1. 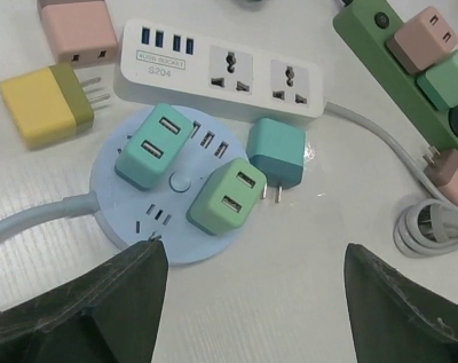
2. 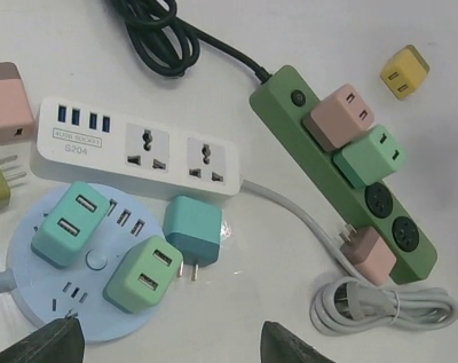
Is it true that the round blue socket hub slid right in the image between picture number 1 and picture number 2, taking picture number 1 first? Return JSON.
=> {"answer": "no"}
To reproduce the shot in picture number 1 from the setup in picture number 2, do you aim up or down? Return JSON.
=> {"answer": "down"}
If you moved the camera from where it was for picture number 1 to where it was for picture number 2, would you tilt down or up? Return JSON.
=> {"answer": "up"}
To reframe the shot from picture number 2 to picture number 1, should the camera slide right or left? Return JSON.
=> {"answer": "left"}
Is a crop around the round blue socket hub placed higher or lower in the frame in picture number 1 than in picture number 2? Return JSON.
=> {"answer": "higher"}
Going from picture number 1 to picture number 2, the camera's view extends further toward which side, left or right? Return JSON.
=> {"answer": "right"}
